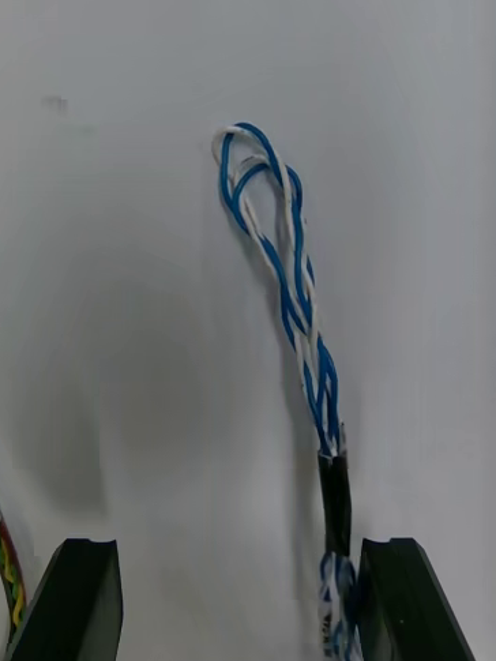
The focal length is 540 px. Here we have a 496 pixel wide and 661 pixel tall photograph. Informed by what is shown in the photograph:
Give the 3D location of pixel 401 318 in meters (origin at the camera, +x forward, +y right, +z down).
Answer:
(0.106, 0.030, -0.002)

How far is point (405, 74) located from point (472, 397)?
6.6cm

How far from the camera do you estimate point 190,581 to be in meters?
0.126

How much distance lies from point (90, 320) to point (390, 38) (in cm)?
7.3

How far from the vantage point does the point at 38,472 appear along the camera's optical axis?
11.3cm

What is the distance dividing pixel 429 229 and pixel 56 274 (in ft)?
0.229

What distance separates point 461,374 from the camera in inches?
4.40

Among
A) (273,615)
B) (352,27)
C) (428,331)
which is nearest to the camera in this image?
(352,27)

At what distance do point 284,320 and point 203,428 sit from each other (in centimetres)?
2.8

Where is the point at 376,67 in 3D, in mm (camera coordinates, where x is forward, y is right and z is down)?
(89, 22, -45)

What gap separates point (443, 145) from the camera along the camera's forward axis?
0.311 ft

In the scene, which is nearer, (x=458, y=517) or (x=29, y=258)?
(x=29, y=258)

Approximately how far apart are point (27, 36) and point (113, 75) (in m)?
0.015

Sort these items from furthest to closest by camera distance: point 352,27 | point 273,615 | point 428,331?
1. point 273,615
2. point 428,331
3. point 352,27

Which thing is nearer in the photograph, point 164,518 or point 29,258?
point 29,258

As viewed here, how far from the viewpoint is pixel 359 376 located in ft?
0.362

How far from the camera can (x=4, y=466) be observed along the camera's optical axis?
0.368ft

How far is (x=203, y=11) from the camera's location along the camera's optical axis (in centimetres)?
8.4

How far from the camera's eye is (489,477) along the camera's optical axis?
0.122 meters

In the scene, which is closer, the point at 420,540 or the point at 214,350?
the point at 214,350

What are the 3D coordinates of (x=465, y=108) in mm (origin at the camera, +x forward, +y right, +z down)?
(93, 38, -39)

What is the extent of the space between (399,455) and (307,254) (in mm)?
50

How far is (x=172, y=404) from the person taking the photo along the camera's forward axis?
0.359 feet
